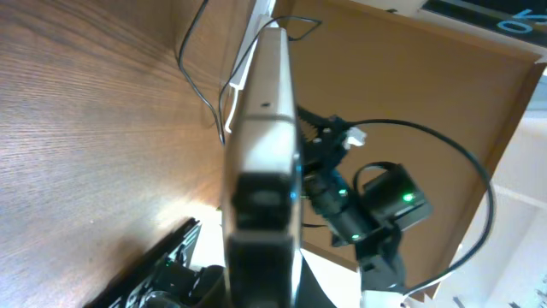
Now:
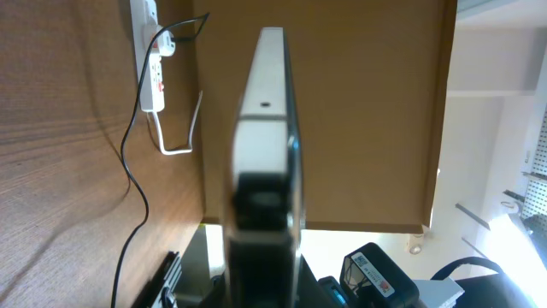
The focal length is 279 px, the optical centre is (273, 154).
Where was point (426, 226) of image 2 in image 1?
[429, 296]
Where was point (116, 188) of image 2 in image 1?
[190, 137]
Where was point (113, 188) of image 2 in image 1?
[188, 135]
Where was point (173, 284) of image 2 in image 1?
[188, 244]
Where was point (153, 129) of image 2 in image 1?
[229, 103]
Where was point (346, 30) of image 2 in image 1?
[417, 85]
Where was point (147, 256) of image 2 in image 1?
[180, 209]
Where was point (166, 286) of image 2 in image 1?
[183, 243]
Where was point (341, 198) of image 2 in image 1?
hidden
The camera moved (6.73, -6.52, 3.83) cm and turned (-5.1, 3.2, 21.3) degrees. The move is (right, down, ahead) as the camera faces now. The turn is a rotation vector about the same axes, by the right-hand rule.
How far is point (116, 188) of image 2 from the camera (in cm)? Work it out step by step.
Same point in image 1: (190, 137)
Lens distortion: small
Without the rotation = (190, 137) rotated by (5.1, -3.2, -21.3) degrees = (168, 147)
Disparity in x = 168 − 116 = 52 px
Pixels from centre = 168 − 273 = -105 px
Depth = (focal length × move right − pixels from centre × move ahead) ÷ disparity = (279 × 6.73 − (-105) × 3.83) ÷ 52 = (1877.67 − (-402.15)) ÷ 52 = 2279.82 ÷ 52 = 43.8 cm
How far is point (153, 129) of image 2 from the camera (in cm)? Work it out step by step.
Same point in image 1: (229, 103)
Lens distortion: small
Without the rotation = (229, 103) rotated by (5.1, -3.2, -21.3) degrees = (192, 100)
Disparity in x = 192 − 153 = 39 px
Pixels from centre = 192 − 273 = -81 px
Depth = (focal length × move right − pixels from centre × move ahead) ÷ disparity = (279 × 6.73 − (-81) × 3.83) ÷ 39 = (1877.67 − (-310.23)) ÷ 39 = 2187.9 ÷ 39 = 56.1 cm
